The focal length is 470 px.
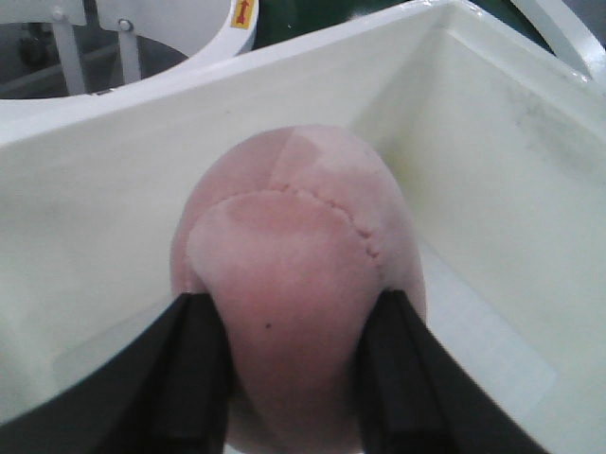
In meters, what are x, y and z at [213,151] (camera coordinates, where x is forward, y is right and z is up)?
(0.303, -0.051, 0.035)

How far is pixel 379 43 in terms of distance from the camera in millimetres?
327

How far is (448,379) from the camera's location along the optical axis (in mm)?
79

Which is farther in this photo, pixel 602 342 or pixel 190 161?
pixel 602 342

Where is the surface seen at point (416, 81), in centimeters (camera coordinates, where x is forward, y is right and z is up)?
(37.9, 10.1, 10.1)

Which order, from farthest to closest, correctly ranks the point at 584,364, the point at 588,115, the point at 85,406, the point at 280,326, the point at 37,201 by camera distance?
the point at 584,364, the point at 588,115, the point at 37,201, the point at 280,326, the point at 85,406

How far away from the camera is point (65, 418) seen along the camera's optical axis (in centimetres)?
6.5

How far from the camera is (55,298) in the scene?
269 mm

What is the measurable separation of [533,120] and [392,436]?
0.36 metres

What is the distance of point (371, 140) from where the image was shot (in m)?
0.40

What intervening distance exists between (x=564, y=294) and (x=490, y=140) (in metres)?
0.14

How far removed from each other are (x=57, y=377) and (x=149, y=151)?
0.553 feet

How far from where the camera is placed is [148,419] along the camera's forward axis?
7.4cm

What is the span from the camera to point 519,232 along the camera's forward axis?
13.74 inches

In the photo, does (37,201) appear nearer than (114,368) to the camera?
No

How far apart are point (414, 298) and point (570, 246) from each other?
333 millimetres

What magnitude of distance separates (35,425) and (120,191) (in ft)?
0.79

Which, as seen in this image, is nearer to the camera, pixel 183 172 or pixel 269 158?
pixel 269 158

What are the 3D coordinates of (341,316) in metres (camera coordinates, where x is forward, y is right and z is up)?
(0.094, 0.010, -0.022)

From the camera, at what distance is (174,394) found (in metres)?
0.08

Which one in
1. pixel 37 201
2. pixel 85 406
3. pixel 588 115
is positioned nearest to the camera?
pixel 85 406

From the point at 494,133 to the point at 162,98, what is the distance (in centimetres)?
24.4

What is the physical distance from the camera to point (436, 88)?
1.282 feet
